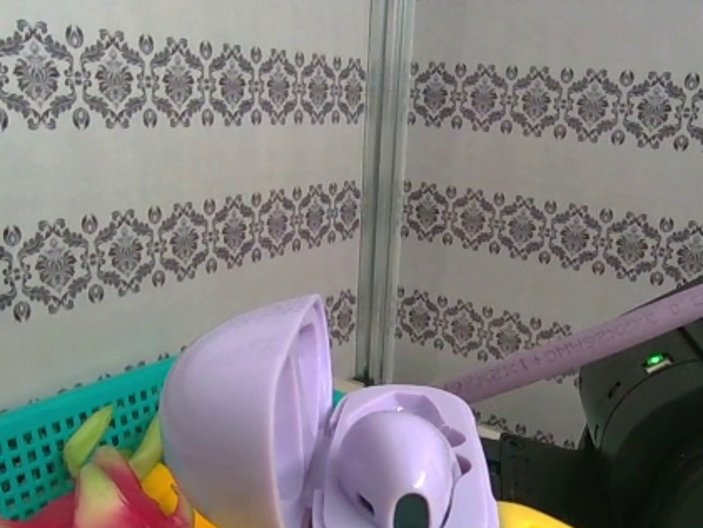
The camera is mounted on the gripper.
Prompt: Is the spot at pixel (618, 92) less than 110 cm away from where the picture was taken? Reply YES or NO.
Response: YES

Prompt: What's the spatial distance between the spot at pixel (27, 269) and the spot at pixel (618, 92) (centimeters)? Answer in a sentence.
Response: The actual distance between the spot at pixel (27, 269) and the spot at pixel (618, 92) is close to 54.2 cm.

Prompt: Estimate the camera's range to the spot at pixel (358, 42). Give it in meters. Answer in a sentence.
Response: The range from the camera to the spot at pixel (358, 42) is 0.744 m.

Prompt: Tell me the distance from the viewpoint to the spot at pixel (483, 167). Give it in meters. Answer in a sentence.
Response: The spot at pixel (483, 167) lies at roughly 0.732 m from the camera.

